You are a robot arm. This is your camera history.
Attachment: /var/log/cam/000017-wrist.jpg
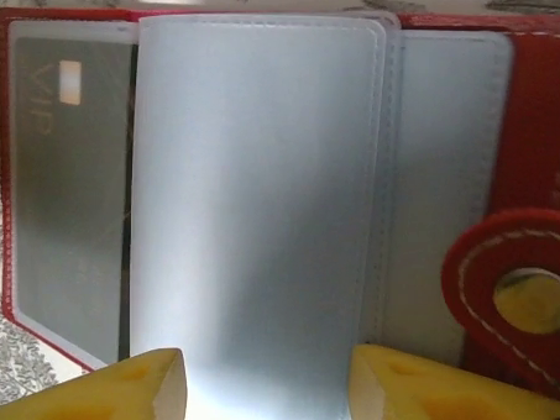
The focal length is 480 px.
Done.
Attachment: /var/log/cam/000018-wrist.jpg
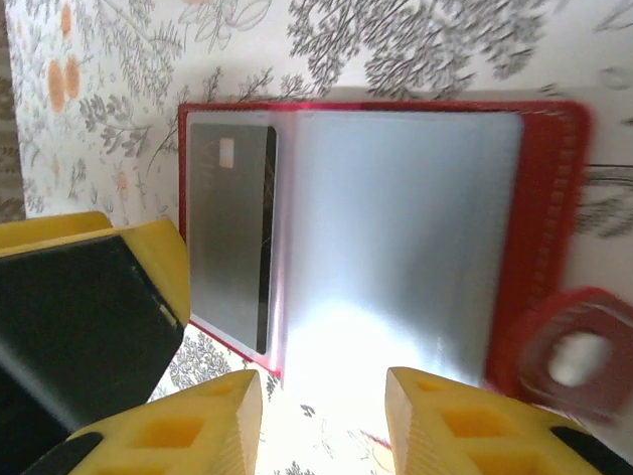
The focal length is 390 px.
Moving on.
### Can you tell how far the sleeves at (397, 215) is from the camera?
About 0.110 m

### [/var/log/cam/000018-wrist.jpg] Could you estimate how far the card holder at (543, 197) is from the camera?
About 0.088 m

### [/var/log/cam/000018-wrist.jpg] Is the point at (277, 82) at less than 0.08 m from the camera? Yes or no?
No

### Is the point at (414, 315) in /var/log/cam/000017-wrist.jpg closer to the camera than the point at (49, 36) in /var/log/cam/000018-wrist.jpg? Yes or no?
Yes

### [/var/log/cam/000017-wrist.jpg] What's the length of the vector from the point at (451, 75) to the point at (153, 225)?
About 0.070 m

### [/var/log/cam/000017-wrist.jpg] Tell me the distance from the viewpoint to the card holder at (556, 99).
About 0.072 m

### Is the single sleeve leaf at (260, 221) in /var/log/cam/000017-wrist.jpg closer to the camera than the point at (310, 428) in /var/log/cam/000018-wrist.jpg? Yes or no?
Yes

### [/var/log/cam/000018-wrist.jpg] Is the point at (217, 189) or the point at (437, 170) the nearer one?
The point at (437, 170)

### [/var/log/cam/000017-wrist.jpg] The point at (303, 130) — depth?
About 0.088 m

